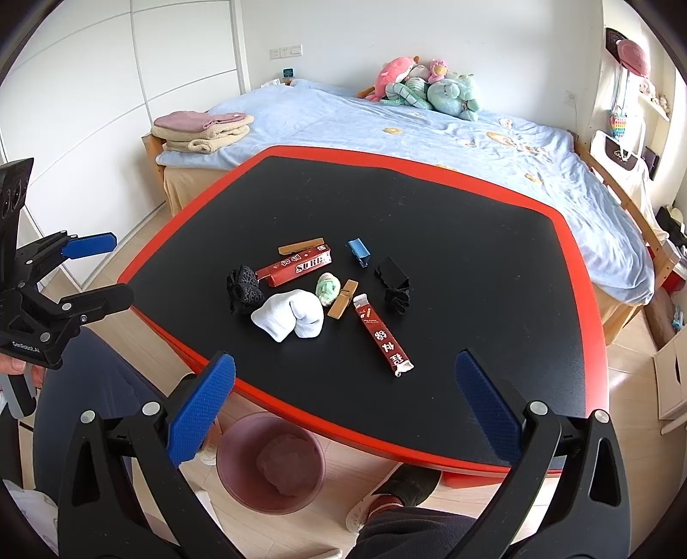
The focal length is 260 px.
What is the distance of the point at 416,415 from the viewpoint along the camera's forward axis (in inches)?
7.97

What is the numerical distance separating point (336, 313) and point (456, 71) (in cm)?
157.7

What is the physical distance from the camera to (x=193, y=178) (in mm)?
806

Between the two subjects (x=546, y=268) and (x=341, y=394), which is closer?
(x=341, y=394)

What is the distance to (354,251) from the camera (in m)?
0.313

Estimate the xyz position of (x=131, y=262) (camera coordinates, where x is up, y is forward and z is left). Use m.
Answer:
(0.027, 0.341, 0.358)

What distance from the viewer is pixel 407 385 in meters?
0.222

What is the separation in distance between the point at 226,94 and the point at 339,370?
6.700ft

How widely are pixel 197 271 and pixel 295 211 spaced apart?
0.174 meters

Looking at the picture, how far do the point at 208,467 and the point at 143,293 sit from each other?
528 millimetres

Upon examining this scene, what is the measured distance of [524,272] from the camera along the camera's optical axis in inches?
12.07

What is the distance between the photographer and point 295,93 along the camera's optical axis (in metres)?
1.118

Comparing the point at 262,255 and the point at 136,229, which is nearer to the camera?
the point at 262,255

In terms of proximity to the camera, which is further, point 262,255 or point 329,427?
point 262,255

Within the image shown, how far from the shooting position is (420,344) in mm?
249

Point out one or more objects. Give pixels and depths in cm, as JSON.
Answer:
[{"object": "red box", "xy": [296, 265], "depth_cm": 30.6}, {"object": "green-white wad", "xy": [327, 289], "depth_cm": 27.7}, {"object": "white sock", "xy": [290, 318], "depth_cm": 23.8}, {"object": "red wrapper", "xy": [382, 336], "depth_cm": 24.2}, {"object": "pink bin", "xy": [269, 462], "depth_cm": 50.9}]

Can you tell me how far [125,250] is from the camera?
1.076m

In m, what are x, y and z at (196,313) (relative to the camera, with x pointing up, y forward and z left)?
(-0.041, 0.278, 0.174)
